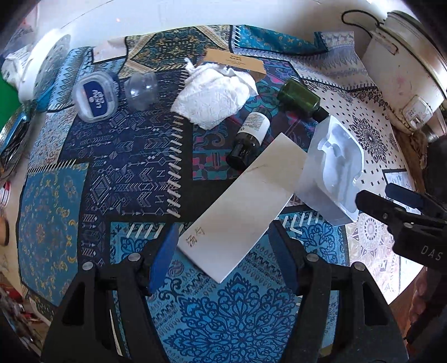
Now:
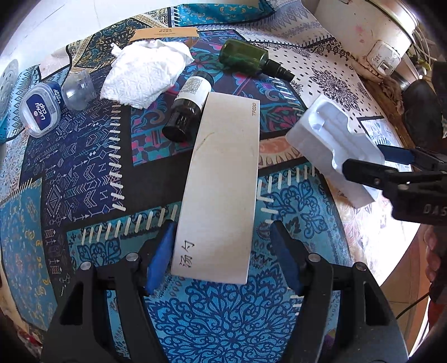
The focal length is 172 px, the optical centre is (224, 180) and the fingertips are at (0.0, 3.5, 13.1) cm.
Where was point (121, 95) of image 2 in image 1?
[191, 114]
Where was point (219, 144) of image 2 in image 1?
[266, 175]
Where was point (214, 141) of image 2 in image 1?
[263, 172]
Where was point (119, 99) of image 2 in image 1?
[190, 118]
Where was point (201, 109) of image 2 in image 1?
[260, 145]
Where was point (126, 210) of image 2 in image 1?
[180, 217]
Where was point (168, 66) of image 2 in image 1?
[237, 97]
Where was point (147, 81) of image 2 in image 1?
[217, 106]
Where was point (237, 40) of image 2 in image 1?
[292, 76]
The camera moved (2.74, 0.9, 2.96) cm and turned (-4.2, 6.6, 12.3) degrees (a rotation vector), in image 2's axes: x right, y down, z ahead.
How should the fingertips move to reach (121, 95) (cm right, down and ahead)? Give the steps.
In image 1: (191, 114)
Lens distortion: too large to triangulate
Depth by eye ~ 11.7 cm
Right of the camera ~ -9.0 cm
Down from the camera ~ -7.3 cm
From the fingertips = (right, down, depth) - fingertips = (-9.0, -7.3, 11.7) - (0.0, 3.5, 13.1) = (-9.0, -10.8, -1.4) cm
Would the fingertips close on that exact spot? no
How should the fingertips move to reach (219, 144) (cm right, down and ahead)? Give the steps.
In image 1: (266, 175)
Lens distortion: too large to triangulate
Depth by eye ~ 12.6 cm
Right of the camera = (x - centre x) * depth / focal length = (219 - 224) * 12.6 / 172 = -0.4 cm
Down from the camera = (y - centre y) * depth / focal length = (144 - 180) * 12.6 / 172 = -2.6 cm
From the fingertips = (right, down, depth) - fingertips = (-0.4, -2.6, 12.6) - (0.0, 3.5, 13.1) = (-0.4, -6.1, -0.5) cm
Would the fingertips close on that exact spot? no
